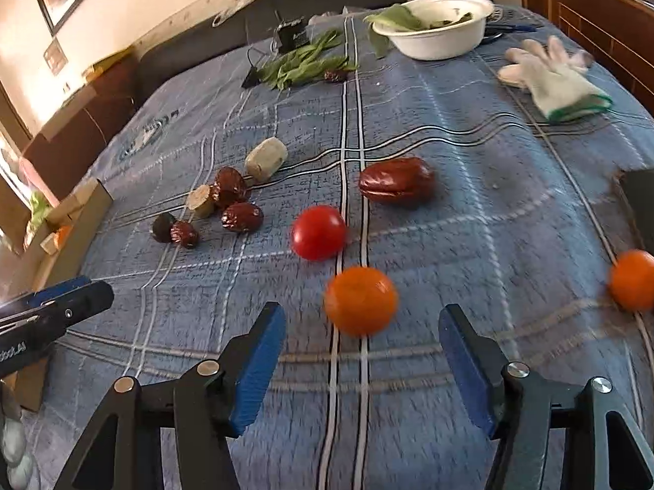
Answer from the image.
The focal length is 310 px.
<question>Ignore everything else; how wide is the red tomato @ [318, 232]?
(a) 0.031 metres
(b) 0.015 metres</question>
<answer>(a)</answer>
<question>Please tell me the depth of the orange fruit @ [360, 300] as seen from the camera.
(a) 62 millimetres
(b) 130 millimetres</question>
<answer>(b)</answer>
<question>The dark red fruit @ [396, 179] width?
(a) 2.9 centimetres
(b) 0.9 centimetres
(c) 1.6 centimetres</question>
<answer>(a)</answer>
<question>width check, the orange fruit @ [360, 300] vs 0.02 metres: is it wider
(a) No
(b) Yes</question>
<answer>(b)</answer>
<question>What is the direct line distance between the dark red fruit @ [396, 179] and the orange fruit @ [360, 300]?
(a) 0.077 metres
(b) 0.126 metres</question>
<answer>(a)</answer>
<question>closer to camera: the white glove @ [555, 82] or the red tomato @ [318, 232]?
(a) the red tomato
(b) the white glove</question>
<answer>(a)</answer>
